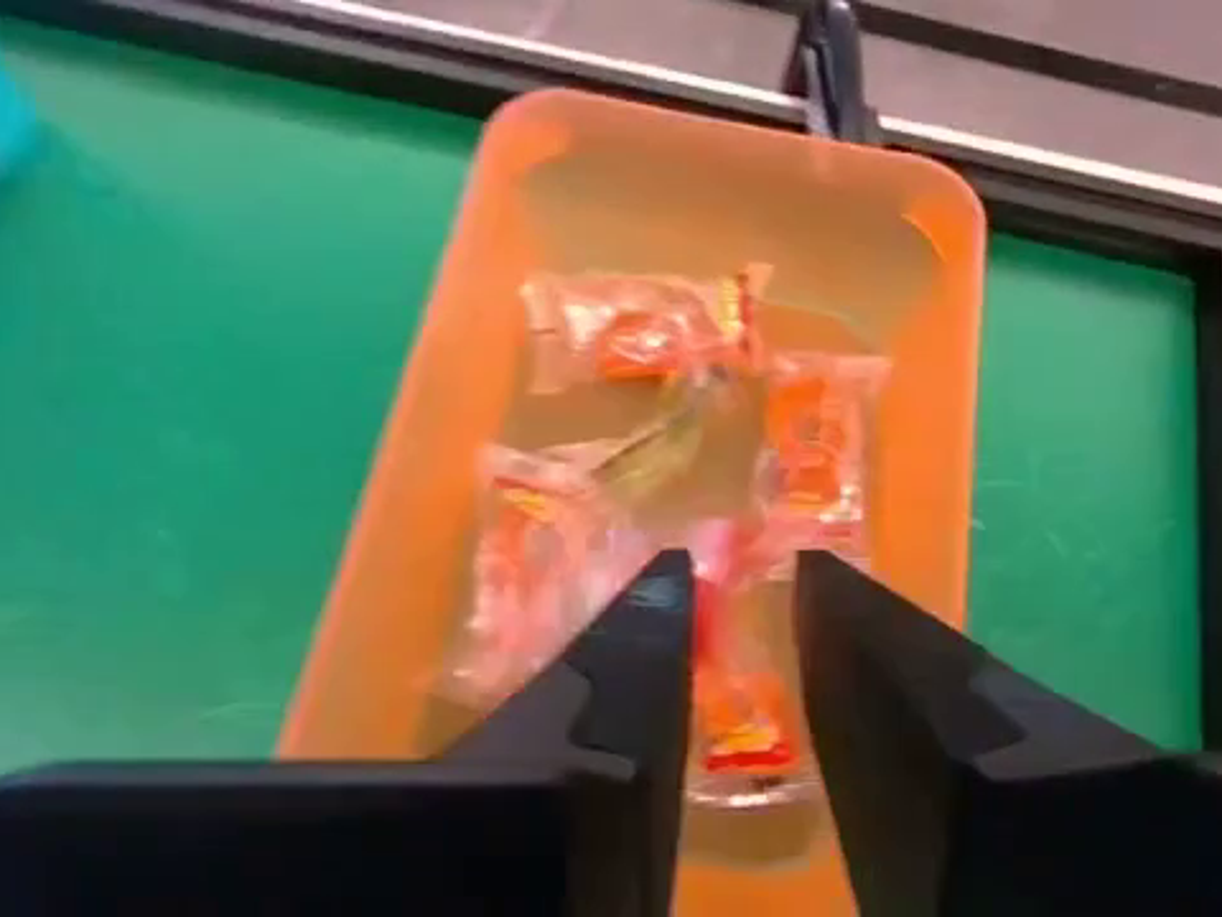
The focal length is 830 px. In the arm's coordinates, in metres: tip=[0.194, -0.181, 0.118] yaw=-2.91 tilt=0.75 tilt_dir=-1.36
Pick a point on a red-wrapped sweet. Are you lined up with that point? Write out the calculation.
Red-wrapped sweet: at (734, 683)
Where the gripper would land if lowered vertically: (715, 699)
Gap right in the image ≈ 0.005 m
Gap up in the image ≈ 0.004 m
Image right, in the arm's axes = (cos(yaw), sin(yaw)) = (cos(-2.91), sin(-2.91)) = (-0.973, -0.230)
Image up, in the arm's axes = (-sin(yaw), cos(yaw)) = (0.230, -0.973)
Move = gap right × image right + gap up × image up = 0.005 × (-0.973, -0.230) + 0.004 × (0.230, -0.973) = (-0.004, -0.005) m
Goal = tip + move = (0.194, -0.181) + (-0.004, -0.005) = (0.190, -0.186) m
Length of the move = √((-0.004)² + (-0.005)²) = 0.006 m
Lined up (within 0.02 m)? 0.006 < 0.02, so yes
